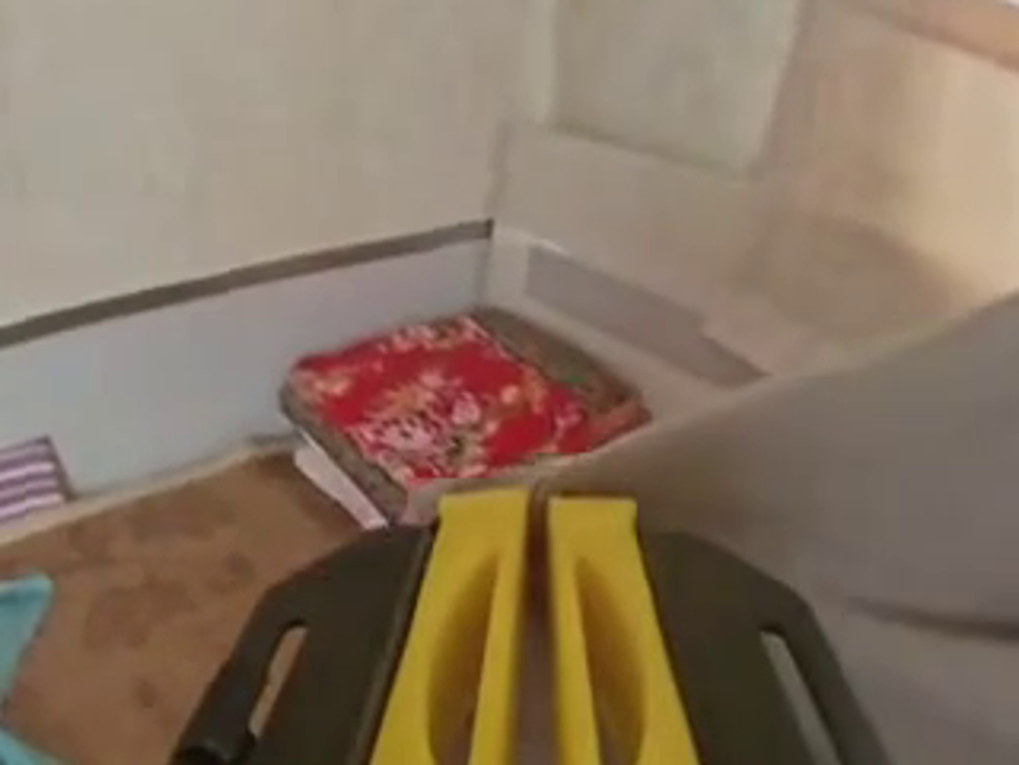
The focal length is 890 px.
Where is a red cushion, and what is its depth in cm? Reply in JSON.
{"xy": [456, 400], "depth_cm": 177.5}
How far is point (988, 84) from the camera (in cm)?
114.6
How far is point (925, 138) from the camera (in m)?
1.25
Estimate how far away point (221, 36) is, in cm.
149.7
